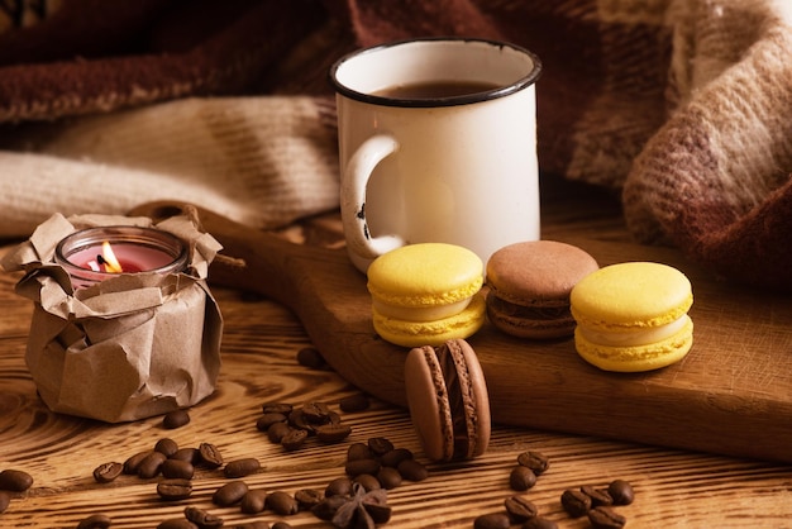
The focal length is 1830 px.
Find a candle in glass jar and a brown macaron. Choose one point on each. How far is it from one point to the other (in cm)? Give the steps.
Candle in glass jar: at (119, 253), depth ≈ 73.9 cm
Brown macaron: at (448, 400), depth ≈ 66.8 cm
Gap in the image plane ≈ 14.1 cm
Depth gap = 73.9 - 66.8 = 7.1 cm
Total distance = √(gap in the image plane² + depth gap²) = √(14.1² + 7.1²) = 15.8 cm
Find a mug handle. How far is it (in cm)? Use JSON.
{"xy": [358, 198], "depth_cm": 73.2}
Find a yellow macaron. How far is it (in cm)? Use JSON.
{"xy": [633, 317], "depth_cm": 66.4}
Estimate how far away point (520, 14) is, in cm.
88.7
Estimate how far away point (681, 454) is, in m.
0.68
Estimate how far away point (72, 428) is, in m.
0.71
